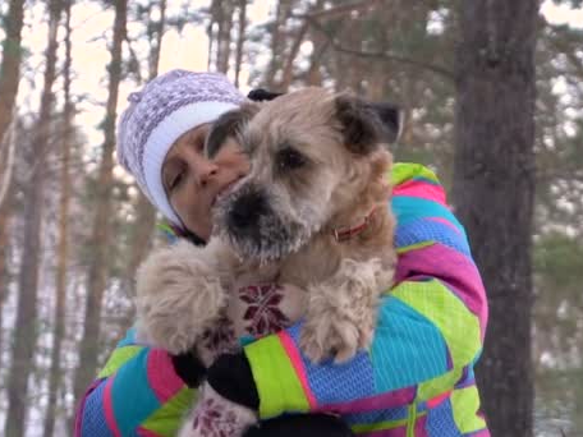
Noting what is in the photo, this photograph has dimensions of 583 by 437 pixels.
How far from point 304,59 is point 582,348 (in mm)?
6848

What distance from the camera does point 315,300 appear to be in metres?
2.32

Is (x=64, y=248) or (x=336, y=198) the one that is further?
(x=64, y=248)

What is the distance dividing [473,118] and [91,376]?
1005 cm

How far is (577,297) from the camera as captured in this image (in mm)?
11365

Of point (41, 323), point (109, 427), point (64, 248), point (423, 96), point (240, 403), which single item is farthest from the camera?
point (64, 248)

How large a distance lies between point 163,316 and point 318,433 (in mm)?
610

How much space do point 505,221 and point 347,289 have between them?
3.75 metres

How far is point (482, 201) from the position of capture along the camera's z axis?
5.81 m

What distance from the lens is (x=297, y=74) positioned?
10357mm

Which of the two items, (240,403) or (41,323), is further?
(41,323)

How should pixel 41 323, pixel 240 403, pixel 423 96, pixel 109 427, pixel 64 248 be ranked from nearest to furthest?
pixel 240 403, pixel 109 427, pixel 423 96, pixel 41 323, pixel 64 248

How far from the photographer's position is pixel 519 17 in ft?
19.5

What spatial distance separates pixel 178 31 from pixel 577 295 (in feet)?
25.4

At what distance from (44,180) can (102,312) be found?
175 inches

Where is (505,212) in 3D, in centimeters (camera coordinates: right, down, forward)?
(155, -4, 580)

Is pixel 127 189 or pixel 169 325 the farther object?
pixel 127 189

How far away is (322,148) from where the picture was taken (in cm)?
265

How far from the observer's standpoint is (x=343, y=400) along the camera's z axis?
210 cm

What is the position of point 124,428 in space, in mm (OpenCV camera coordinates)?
(-527, 665, 2498)

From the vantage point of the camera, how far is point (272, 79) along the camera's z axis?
943cm

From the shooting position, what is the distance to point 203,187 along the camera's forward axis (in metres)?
3.18

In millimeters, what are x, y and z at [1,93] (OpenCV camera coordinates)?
(-4597, -1979, 12496)
